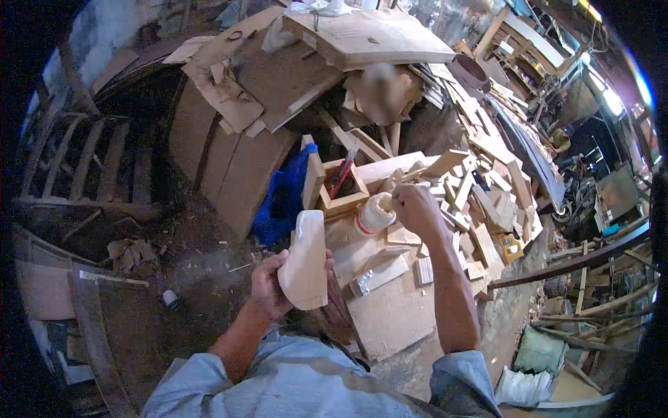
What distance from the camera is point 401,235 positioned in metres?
0.587

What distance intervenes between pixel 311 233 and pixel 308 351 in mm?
269

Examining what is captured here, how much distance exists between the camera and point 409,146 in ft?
4.178

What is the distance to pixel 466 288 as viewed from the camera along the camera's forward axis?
304 millimetres

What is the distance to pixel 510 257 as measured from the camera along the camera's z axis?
66.0cm

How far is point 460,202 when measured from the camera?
637 millimetres

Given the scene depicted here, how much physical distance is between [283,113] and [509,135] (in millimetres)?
1932

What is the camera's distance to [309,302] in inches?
13.07

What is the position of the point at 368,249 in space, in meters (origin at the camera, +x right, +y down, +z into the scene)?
(0.077, 0.089, 0.556)

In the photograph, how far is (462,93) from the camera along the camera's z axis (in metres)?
0.982

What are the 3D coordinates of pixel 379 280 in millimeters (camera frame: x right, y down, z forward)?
(107, 170, 540)

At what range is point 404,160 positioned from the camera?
23.37 inches

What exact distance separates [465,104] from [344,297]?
46.30 inches

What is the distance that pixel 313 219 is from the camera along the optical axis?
34.0 cm

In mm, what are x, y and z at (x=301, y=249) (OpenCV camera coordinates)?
(-58, 52, 324)
